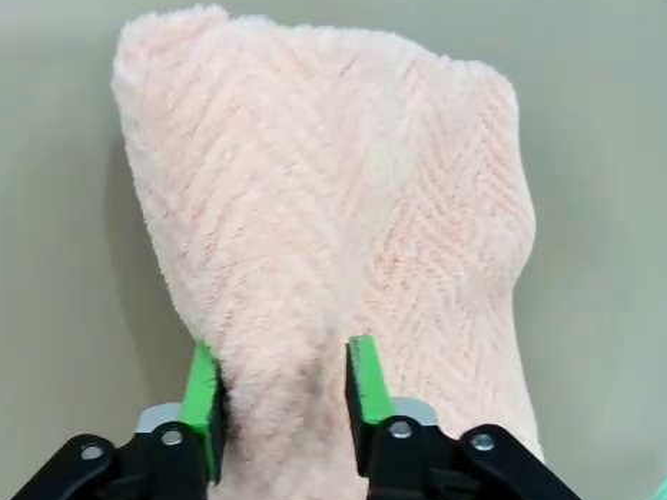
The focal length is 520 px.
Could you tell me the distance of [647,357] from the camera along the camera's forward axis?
416 mm

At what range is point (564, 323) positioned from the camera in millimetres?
355

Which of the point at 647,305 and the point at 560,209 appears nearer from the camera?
the point at 560,209

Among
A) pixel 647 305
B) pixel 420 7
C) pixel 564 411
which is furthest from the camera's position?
pixel 647 305

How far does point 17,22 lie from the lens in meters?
0.199

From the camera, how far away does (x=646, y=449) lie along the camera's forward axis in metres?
0.408

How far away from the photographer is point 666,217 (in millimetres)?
461

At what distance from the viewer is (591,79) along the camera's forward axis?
0.417 meters

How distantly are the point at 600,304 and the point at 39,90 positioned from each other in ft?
1.342

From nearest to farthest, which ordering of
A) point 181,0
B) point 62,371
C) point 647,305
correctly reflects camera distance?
1. point 62,371
2. point 181,0
3. point 647,305

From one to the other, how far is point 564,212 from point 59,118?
0.341 m

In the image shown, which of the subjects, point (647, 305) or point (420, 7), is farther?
point (647, 305)

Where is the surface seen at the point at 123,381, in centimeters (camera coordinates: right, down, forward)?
(-9.1, 5.9, 21.1)

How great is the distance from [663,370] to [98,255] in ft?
1.627

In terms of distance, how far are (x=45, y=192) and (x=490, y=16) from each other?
328 mm

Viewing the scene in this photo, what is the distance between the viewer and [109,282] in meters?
0.213

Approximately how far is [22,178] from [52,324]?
6.6cm

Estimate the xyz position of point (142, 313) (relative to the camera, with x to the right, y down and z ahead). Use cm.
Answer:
(-8.4, 2.9, 21.9)

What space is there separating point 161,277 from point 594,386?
0.334 metres

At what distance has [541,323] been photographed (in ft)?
1.120

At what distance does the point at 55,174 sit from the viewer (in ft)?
0.672

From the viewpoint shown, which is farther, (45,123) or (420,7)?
(420,7)

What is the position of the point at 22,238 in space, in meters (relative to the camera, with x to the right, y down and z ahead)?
(-0.133, -0.004, 0.196)
